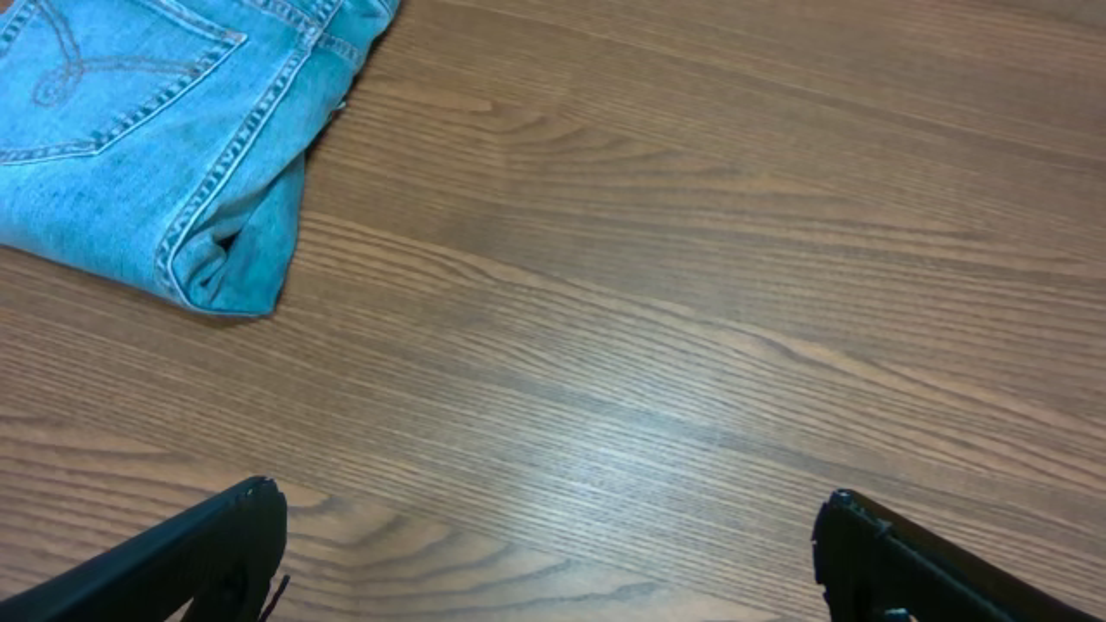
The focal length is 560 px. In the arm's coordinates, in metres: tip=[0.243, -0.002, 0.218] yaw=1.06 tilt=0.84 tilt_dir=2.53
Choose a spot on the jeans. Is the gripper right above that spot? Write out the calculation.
Jeans: pixel (170, 95)
Where the gripper would land: (506, 529)
Error right in the picture ≈ -0.212 m
Error up in the picture ≈ 0.240 m
Picture right, in the arm's axes = (cos(yaw), sin(yaw)) = (cos(1.06), sin(1.06)) = (0.489, 0.872)
Picture up, in the arm's axes = (-sin(yaw), cos(yaw)) = (-0.872, 0.489)
Move = error right × picture right + error up × picture up = -0.212 × (0.489, 0.872) + 0.240 × (-0.872, 0.489) = (-0.313, -0.068) m
New position = tip + move = (0.243, -0.002) + (-0.313, -0.068) = (-0.070, -0.070) m
Length of the move = √((-0.313)² + (-0.068)²) = 0.320 m
Lined up (within 0.02 m)? 0.320 ≥ 0.02, so no
